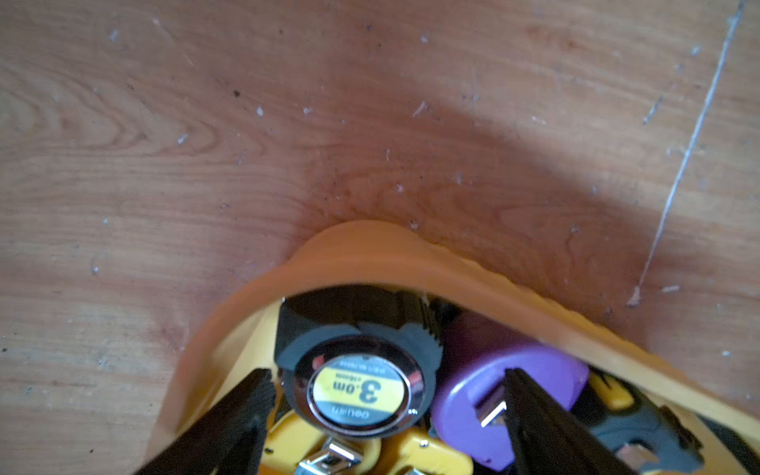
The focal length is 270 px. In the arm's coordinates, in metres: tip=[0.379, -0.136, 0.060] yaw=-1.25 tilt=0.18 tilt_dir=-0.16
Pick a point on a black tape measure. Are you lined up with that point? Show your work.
Black tape measure: at (353, 329)
Going straight down, the gripper lands at: (381, 376)
Gap right in the image ≈ -0.010 m
Gap up in the image ≈ 0.019 m
Image right, in the arm's axes = (cos(yaw), sin(yaw)) = (cos(-1.25), sin(-1.25)) = (0.315, -0.949)
Image up, in the arm's axes = (-sin(yaw), cos(yaw)) = (0.949, 0.315)
Move = gap right * image right + gap up * image up = -0.010 * (0.315, -0.949) + 0.019 * (0.949, 0.315) = (0.015, 0.015) m
Goal = tip + move = (0.379, -0.136) + (0.015, 0.015) = (0.394, -0.121) m
Distance to move = sqrt(0.015^2 + 0.015^2) = 0.021 m
Lined up (within 0.02 m)? 0.021 >= 0.02, so no
